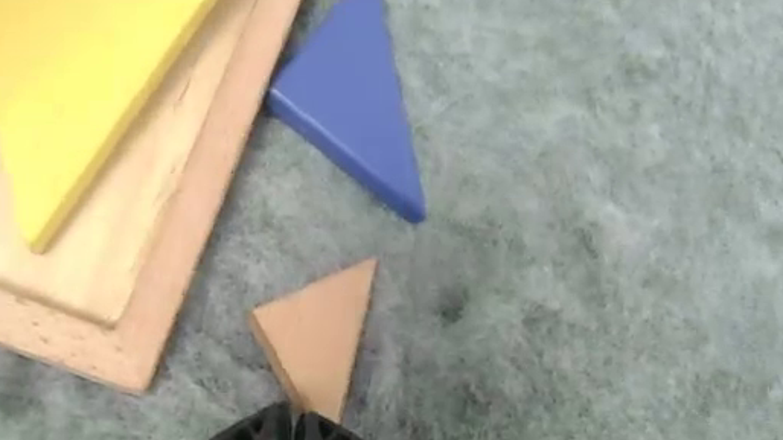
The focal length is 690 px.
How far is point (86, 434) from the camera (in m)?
0.14
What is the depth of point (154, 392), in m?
0.15
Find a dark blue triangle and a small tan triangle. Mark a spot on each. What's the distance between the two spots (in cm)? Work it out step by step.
Dark blue triangle: pixel (355, 99), depth ~ 17.0 cm
Small tan triangle: pixel (320, 335), depth ~ 15.6 cm
Difference in the image plane ~ 5.9 cm
Depth difference = 17.0 - 15.6 = 1.4 cm
Distance = sqrt(difference in the image plane**2 + depth difference**2) = sqrt(5.9**2 + 1.4**2) = 6.1 cm
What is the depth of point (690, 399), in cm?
19.5
